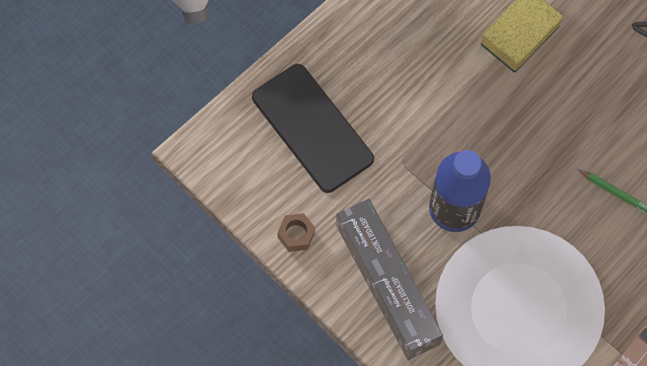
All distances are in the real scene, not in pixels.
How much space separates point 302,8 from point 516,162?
3.437 ft

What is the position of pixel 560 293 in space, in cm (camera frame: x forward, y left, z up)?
(238.3, -27.5, -12.9)

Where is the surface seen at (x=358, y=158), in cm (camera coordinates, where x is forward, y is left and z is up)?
(243.1, -4.2, 2.9)

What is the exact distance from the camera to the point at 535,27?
2.469 meters

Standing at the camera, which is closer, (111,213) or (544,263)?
(544,263)

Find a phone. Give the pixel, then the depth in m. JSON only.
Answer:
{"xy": [313, 128], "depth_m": 2.442}

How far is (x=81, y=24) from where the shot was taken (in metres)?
3.396

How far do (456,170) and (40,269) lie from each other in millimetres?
1148

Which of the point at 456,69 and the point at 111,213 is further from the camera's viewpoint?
the point at 111,213

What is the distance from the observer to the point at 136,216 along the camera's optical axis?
3284 millimetres

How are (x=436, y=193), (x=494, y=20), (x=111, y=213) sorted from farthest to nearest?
1. (x=111, y=213)
2. (x=494, y=20)
3. (x=436, y=193)

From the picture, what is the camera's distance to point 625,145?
245.4 cm

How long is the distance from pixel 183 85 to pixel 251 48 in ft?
0.424

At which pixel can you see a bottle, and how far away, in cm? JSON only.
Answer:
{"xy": [459, 191], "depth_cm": 230.2}

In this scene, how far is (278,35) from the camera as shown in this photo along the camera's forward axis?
3.402 metres

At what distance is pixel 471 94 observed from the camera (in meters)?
2.470

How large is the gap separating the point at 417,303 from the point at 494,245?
0.125 m

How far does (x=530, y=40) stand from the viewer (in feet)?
8.079

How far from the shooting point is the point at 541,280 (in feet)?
7.834
